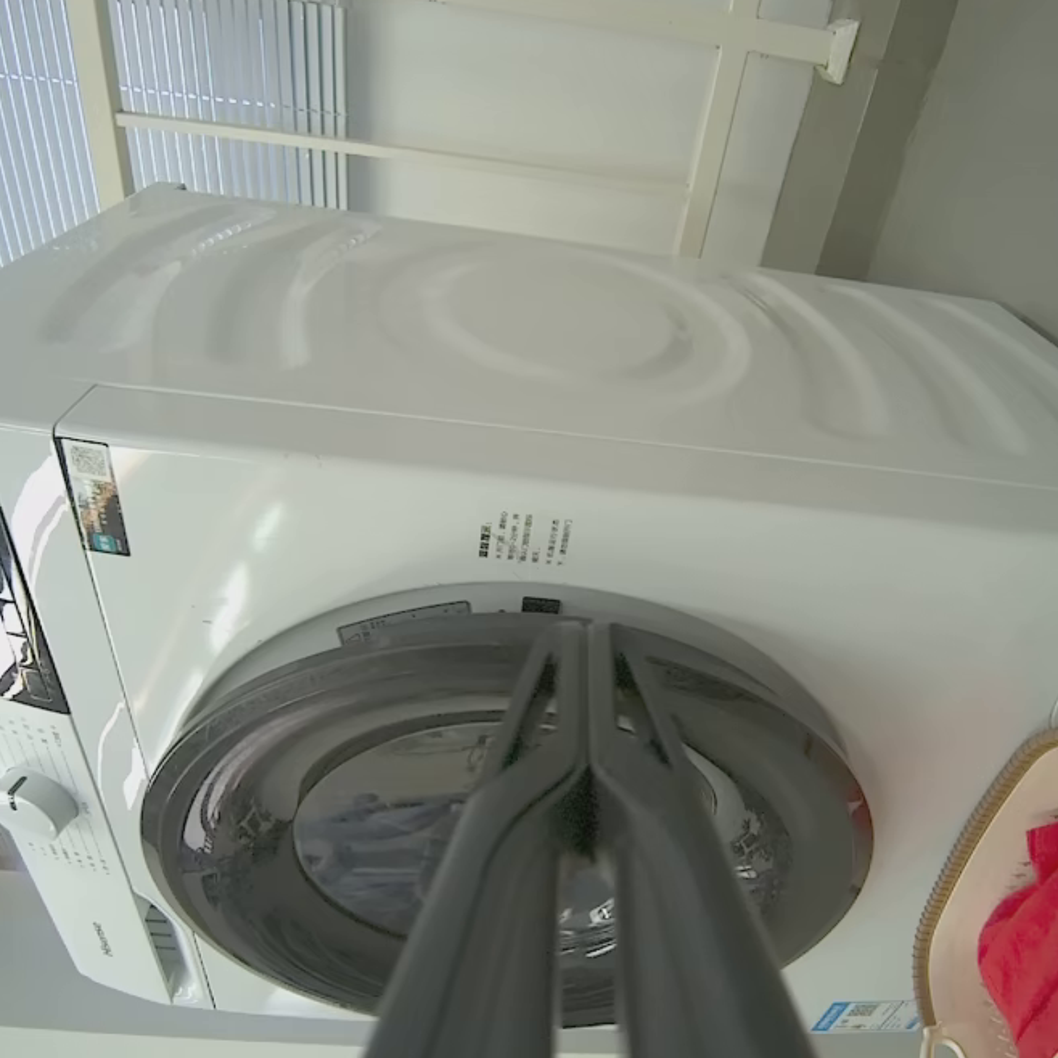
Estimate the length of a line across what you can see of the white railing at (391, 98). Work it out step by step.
True size ≈ 88.1 cm
Opposite edges: (81, 98), (735, 98)
Size in pixels = 735 − 81 = 654 px
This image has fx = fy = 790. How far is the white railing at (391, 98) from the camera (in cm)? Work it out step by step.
Distance from the camera = focal length × true size / size in pixels = 790 × 88.1 / 654 = 106.4 cm
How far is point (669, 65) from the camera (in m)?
1.091
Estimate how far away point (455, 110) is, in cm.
112.5
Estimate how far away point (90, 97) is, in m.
1.042
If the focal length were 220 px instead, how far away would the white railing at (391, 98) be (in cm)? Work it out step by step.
Distance from the camera = focal length × true size / size in pixels = 220 × 88.1 / 654 = 29.6 cm
